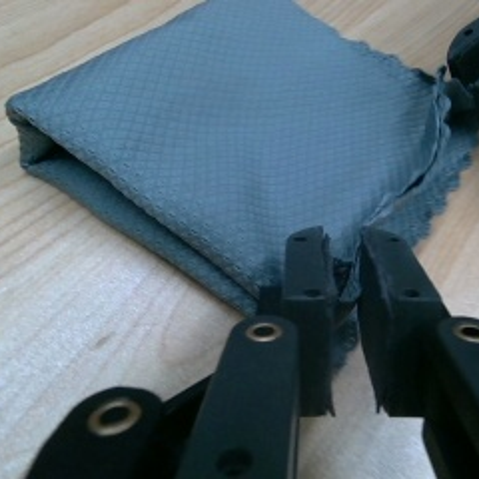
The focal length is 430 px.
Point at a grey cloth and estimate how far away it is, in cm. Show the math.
Position in the image: (238, 132)
Endpoints: (119, 47), (414, 241)
Span in the image = √((414 - 119)² + (241 - 47)²) = 353 px
Actual span ≈ 9.9 cm
Depth = focal length × actual span / span in the image = 430 × 9.9 / 353 = 12.1 cm
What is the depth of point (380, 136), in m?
0.15
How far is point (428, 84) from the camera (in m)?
0.17
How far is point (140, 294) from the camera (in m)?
0.11
